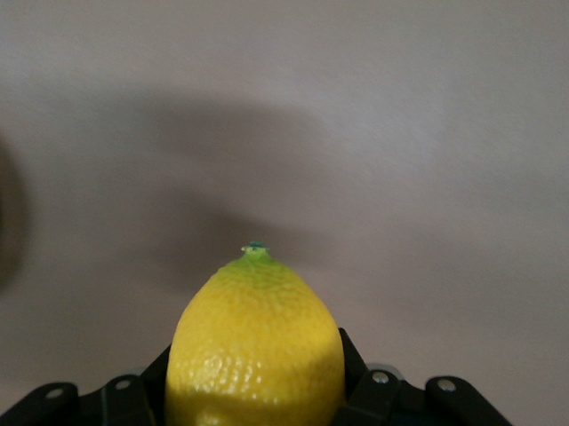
[request] Depth of the lemon @ (254, 343) from the viewer? I need it in inches. No need to be exact.
[reply] 4 inches
[request] Find the distance between the surface at (433, 119) and the camera. I need it in inches. No need to be exact.
[reply] 10 inches
[request] Distance of the surface at (79, 364) from the lens? I need it in inches. No need to be exact.
[reply] 12 inches
[request] At what distance from the camera does the surface at (108, 244) appear? I need it in inches. No need to be exact.
[reply] 11 inches
[request] What is the depth value of the surface at (18, 170)? I need it in inches. No need to be exact.
[reply] 10 inches
